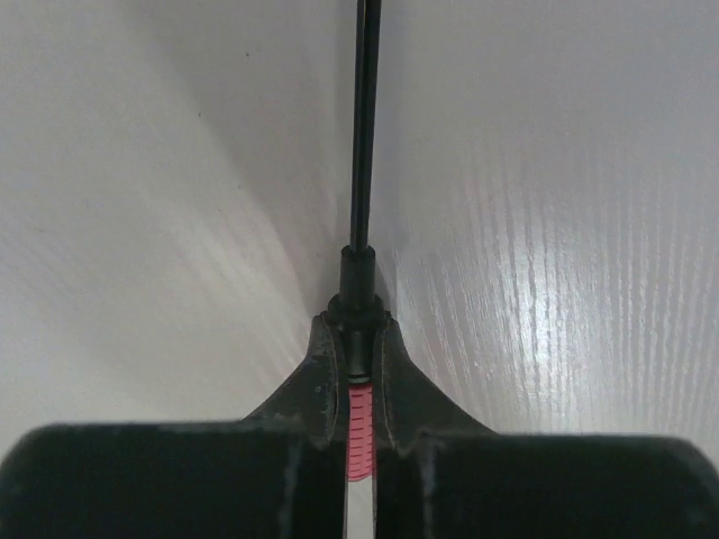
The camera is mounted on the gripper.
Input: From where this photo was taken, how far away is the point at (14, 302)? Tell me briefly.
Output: About 152mm from the camera.
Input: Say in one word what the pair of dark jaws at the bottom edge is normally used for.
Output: Gripping
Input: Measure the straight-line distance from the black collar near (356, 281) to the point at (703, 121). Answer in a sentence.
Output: That's roughly 90mm.
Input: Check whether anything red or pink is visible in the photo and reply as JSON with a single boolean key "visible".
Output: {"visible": true}
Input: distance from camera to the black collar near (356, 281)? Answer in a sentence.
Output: It's about 131mm away.
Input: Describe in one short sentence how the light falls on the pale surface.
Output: A bright, glossy reflection shows on the right side, with soft shadows near the middle.
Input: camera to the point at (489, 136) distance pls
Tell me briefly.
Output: Approximately 111mm.
